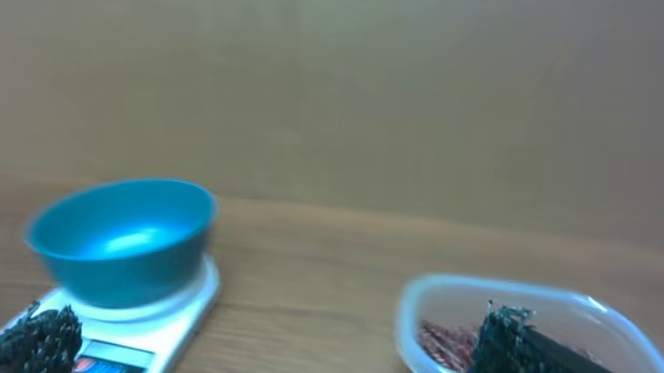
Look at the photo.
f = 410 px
The vertical direction in the picture that takes the white scale located at (137, 337) to the bowl located at (117, 240) is up.
To be horizontally centred in the photo, the bowl located at (117, 240) would need to move right.
The direction the white scale located at (137, 337) must move sideways to be horizontally centred in the image is right.
